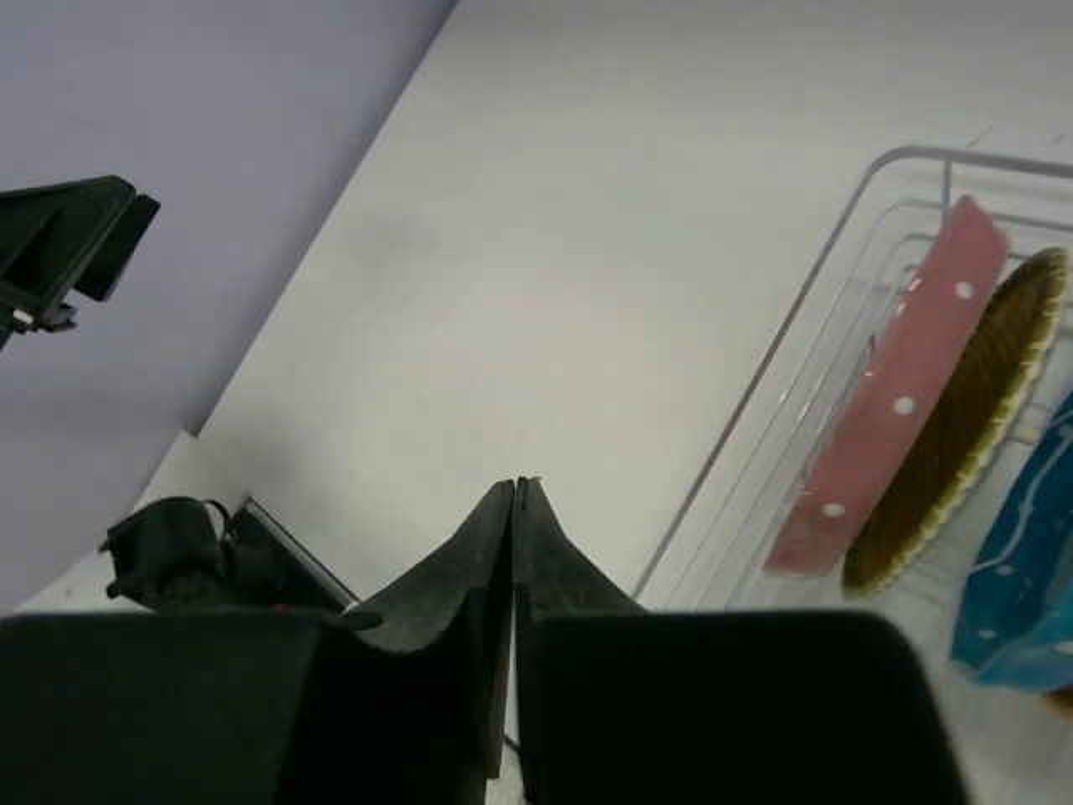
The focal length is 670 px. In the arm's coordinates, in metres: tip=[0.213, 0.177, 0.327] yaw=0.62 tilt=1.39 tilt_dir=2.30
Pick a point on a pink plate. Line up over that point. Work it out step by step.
Pink plate: pixel (922, 342)
Spot straight below the gripper: (793, 650)
Gap right in the image ≈ 0.094 m
Gap up in the image ≈ 0.073 m
Image right, in the arm's axes = (cos(yaw), sin(yaw)) = (cos(0.62), sin(0.62)) = (0.814, 0.581)
Image up, in the arm's axes = (-sin(yaw), cos(yaw)) = (-0.581, 0.814)
Move = gap right × image right + gap up × image up = 0.094 × (0.814, 0.581) + 0.073 × (-0.581, 0.814) = (0.034, 0.114) m
Goal = tip + move = (0.213, 0.177) + (0.034, 0.114) = (0.247, 0.291) m
Distance to move = √(0.034² + 0.114²) = 0.119 m
Lined up already (within 0.02 m)? 0.119 ≥ 0.02, so no
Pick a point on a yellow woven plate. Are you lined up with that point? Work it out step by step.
Yellow woven plate: pixel (1003, 356)
Spot straight below the gripper: (793, 650)
Gap right in the image ≈ 0.119 m
Gap up in the image ≈ 0.074 m
Image right, in the arm's axes = (cos(yaw), sin(yaw)) = (cos(0.62), sin(0.62)) = (0.814, 0.581)
Image up, in the arm's axes = (-sin(yaw), cos(yaw)) = (-0.581, 0.814)
Move = gap right × image right + gap up × image up = 0.119 × (0.814, 0.581) + 0.074 × (-0.581, 0.814) = (0.054, 0.129) m
Goal = tip + move = (0.213, 0.177) + (0.054, 0.129) = (0.267, 0.306) m
Distance to move = √(0.054² + 0.129²) = 0.140 m
Lined up (within 0.02 m)? 0.140 ≥ 0.02, so no
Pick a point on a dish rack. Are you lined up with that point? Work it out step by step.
Dish rack: pixel (1015, 747)
Spot straight below the gripper: (793, 650)
Gap right in the image ≈ 0.094 m
Gap up in the image ≈ -0.051 m
Image right, in the arm's axes = (cos(yaw), sin(yaw)) = (cos(0.62), sin(0.62)) = (0.814, 0.581)
Image up, in the arm's axes = (-sin(yaw), cos(yaw)) = (-0.581, 0.814)
Move = gap right × image right + gap up × image up = 0.094 × (0.814, 0.581) + (-0.051) × (-0.581, 0.814) = (0.106, 0.013) m
Goal = tip + move = (0.213, 0.177) + (0.106, 0.013) = (0.319, 0.190) m
Distance to move = √(0.106² + 0.013²) = 0.107 m
Lined up (within 0.02 m)? 0.107 ≥ 0.02, so no
